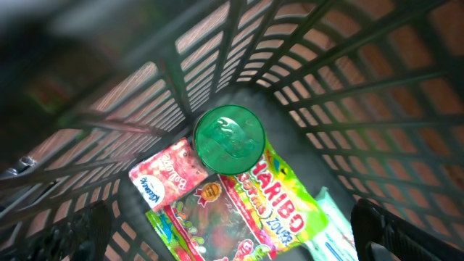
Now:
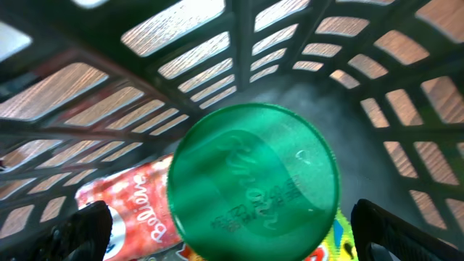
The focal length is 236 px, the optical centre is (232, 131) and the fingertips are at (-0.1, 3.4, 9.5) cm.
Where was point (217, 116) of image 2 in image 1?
[211, 112]
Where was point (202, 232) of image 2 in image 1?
[214, 162]
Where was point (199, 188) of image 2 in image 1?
[209, 144]
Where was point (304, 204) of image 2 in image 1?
[252, 141]
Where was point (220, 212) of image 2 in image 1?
[220, 152]
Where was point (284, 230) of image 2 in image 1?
[246, 154]
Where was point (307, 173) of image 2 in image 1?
[251, 129]
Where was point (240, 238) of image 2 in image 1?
[229, 161]
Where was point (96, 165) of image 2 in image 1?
[136, 155]
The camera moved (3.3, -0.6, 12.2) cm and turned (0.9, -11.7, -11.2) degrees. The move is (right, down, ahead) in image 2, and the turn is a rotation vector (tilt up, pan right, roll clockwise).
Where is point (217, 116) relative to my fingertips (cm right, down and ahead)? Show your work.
Same point in image 1: (211, 112)
Lens distortion: small
Corrected for the turn = (211, 112) rotated by (-0.9, 11.7, 11.2) degrees = (263, 117)
Shift in x = 263 - 217 = 46 px
Pixels from centre = 263 - 232 = 31 px
Depth = (focal length × move right - pixels from centre × move ahead) / shift = (236 × 3.3 - 31 × 12.2) / 46 = (778.8 - 378.2) / 46 = 400.6 / 46 = 8.7 cm
Right of the camera = (x - centre x) × depth / focal length = (217 - 232) × 8.7 / 236 = -0.6 cm
Down from the camera = (y - centre y) × depth / focal length = (116 - 131) × 8.7 / 236 = -0.6 cm
Offset = (right, down, depth) - fingertips = (-0.6, -0.6, 8.7) - (-0.1, 3.4, 9.5) = (-0.5, -4.0, -0.8) cm
Would the fingertips close on that exact spot? no
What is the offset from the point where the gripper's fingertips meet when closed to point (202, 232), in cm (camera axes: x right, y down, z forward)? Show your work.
Same point in image 1: (214, 162)
Lens distortion: small
Corrected for the turn = (214, 162) rotated by (-0.9, 11.7, 11.2) degrees = (256, 166)
Shift in y = 166 - 232 = -66 px
Pixels from centre = 166 - 131 = 35 px
Depth = (focal length × move down - pixels from centre × move ahead) / shift = (236 × (-0.6) - 35 × 12.2) / (-66) = (-141.6 - 427) / (-66) = -568.6 / (-66) = 8.6 cm
Right of the camera = (x - centre x) × depth / focal length = (202 - 232) × 8.6 / 236 = -1.1 cm
Down from the camera = (y - centre y) × depth / focal length = (232 - 131) × 8.6 / 236 = 3.7 cm
Offset = (right, down, depth) - fingertips = (-1.1, 3.7, 8.6) - (-0.1, 3.4, 9.5) = (-1.0, 0.3, -0.9) cm
Would the fingertips close on that exact spot? yes
